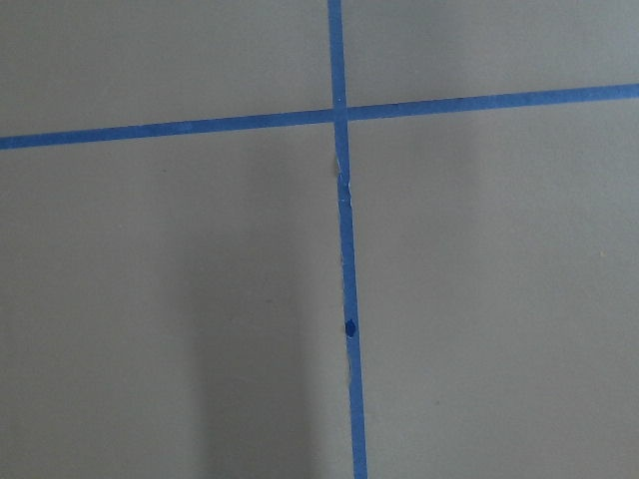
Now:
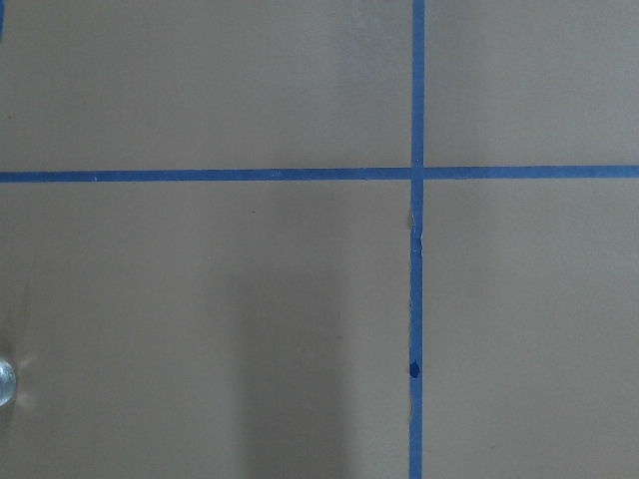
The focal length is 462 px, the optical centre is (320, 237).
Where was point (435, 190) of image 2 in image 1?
[361, 132]
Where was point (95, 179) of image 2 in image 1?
out of view
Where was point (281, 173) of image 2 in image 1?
[191, 125]
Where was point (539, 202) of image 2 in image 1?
[473, 136]
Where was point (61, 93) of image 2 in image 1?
out of view
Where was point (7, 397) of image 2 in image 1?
out of view
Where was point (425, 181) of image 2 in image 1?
[349, 122]
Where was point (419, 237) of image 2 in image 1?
[347, 184]
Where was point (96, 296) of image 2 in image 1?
[1, 278]
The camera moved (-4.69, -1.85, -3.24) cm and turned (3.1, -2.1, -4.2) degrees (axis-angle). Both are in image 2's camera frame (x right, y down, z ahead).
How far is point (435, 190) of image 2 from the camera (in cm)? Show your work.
In image 1: (361, 132)
Lens distortion: small
Corrected for the turn = (361, 132) rotated by (-3.1, 2.1, 4.2) degrees = (384, 161)
Shift in x = 384 - 435 = -51 px
Pixels from centre = 384 - 320 = 64 px
Depth = (focal length * move right - pixels from centre * move ahead) / shift = (462 * (-4.69) - 64 * (-3.24)) / (-51) = (-2166.78 - (-207.36)) / (-51) = -1959.42 / (-51) = 38.4 cm
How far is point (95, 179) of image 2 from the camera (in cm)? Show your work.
In image 1: out of view, so can't triangulate
Depth ~ 42.1 cm
